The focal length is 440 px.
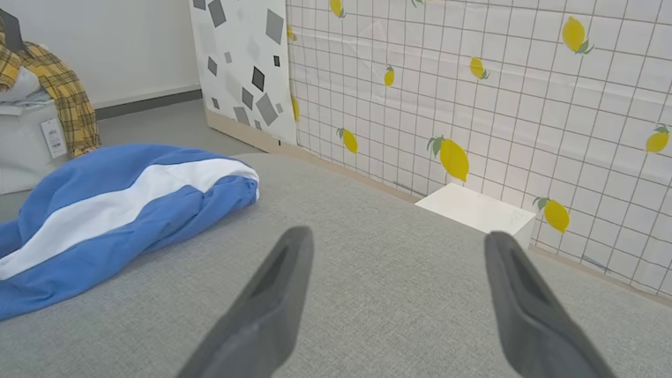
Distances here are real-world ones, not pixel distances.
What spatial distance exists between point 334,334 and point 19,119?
1.325m

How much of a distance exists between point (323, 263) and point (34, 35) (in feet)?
6.001

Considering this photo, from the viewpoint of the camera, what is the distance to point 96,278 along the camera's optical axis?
0.366 m

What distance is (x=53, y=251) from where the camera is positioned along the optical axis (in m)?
0.363

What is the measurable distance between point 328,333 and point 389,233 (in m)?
0.151

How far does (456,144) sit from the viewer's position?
38.62 inches

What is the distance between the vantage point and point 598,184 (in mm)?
776

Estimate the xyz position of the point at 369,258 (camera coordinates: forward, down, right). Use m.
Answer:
(0.389, 0.063, 0.030)

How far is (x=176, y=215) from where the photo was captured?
15.75 inches

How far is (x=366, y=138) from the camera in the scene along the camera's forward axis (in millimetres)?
1184

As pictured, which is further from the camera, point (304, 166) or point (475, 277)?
point (304, 166)

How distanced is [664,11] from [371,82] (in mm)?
634

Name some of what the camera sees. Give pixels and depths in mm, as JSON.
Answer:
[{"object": "shorts", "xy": [108, 225], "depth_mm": 392}]

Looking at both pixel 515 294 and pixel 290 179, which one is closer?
pixel 515 294

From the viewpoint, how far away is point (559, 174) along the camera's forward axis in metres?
0.825

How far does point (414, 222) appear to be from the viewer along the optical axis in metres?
0.455

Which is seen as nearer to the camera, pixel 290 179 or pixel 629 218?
pixel 290 179

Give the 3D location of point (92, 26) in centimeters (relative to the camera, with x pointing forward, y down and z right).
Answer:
(182.0, -64.1, -95.7)
